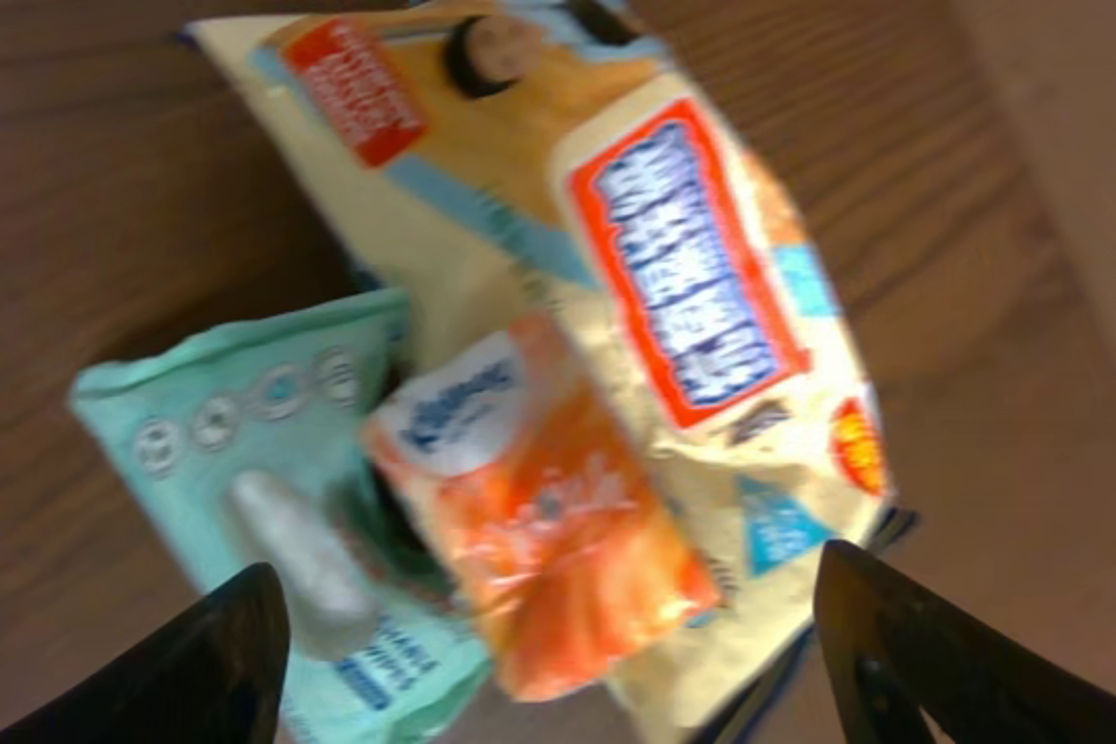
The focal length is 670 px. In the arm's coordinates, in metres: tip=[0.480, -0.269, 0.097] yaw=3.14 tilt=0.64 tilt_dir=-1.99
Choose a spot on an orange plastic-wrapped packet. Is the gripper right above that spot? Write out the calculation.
Orange plastic-wrapped packet: at (503, 451)
Going straight down, the gripper lands at: (471, 569)
Gap right in the image ≈ 0.005 m
Gap up in the image ≈ 0.024 m
Image right, in the arm's axes = (cos(yaw), sin(yaw)) = (cos(3.14), sin(3.14)) = (-1.000, 0.002)
Image up, in the arm's axes = (-sin(yaw), cos(yaw)) = (-0.002, -1.000)
Move = gap right · image right + gap up · image up = 0.005 · (-1.000, 0.002) + 0.024 · (-0.002, -1.000) = (-0.005, -0.024) m
New position = tip + move = (0.480, -0.269) + (-0.005, -0.024) = (0.475, -0.293) m
Distance to move = √((-0.005)² + (-0.024)²) = 0.025 m
Lined up (within 0.02 m)? 0.025 ≥ 0.02, so no
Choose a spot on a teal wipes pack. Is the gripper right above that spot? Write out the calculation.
Teal wipes pack: at (222, 420)
Going straight down, the gripper lands at: (471, 569)
Gap right in the image ≈ -0.052 m
Gap up in the image ≈ 0.030 m
Image right, in the arm's axes = (cos(yaw), sin(yaw)) = (cos(3.14), sin(3.14)) = (-1.000, 0.002)
Image up, in the arm's axes = (-sin(yaw), cos(yaw)) = (-0.002, -1.000)
Move = gap right · image right + gap up · image up = -0.052 · (-1.000, 0.002) + 0.030 · (-0.002, -1.000) = (0.052, -0.030) m
New position = tip + move = (0.480, -0.269) + (0.052, -0.030) = (0.532, -0.299) m
Distance to move = √(0.052² + (-0.030)²) = 0.060 m
Lined up (within 0.02 m)? 0.060 ≥ 0.02, so no
